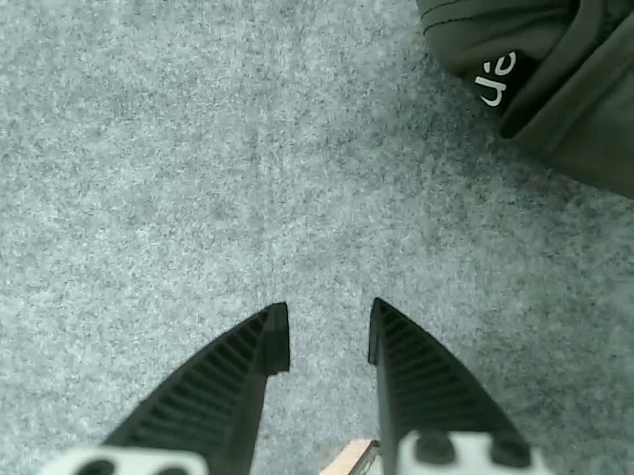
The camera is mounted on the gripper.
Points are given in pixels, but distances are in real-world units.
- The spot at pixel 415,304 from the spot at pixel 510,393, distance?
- 61 mm
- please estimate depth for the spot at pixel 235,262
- 213 mm
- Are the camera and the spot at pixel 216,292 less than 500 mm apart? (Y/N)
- Y
